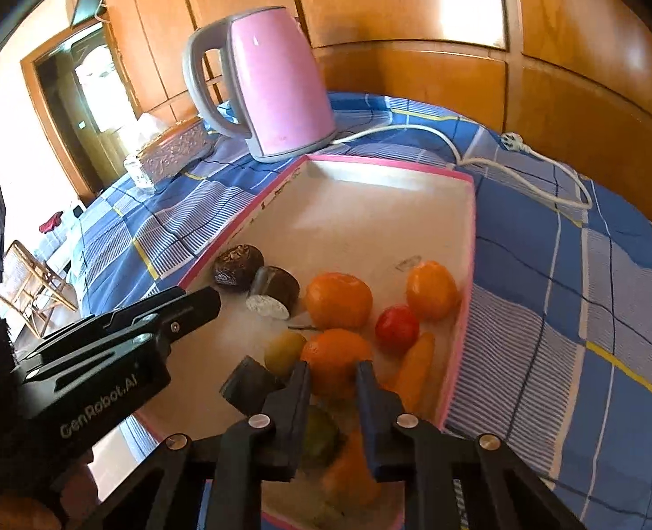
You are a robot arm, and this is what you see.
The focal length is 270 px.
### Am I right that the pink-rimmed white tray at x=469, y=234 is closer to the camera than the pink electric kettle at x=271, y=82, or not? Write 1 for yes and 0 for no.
1

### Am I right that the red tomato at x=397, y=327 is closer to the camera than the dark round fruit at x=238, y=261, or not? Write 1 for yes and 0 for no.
1

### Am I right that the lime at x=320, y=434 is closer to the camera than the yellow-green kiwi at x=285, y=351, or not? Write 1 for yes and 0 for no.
1

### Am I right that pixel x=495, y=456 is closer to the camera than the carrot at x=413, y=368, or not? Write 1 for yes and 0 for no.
1

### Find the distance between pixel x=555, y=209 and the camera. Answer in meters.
0.21 m.

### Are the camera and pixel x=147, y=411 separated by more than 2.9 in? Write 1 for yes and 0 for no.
1

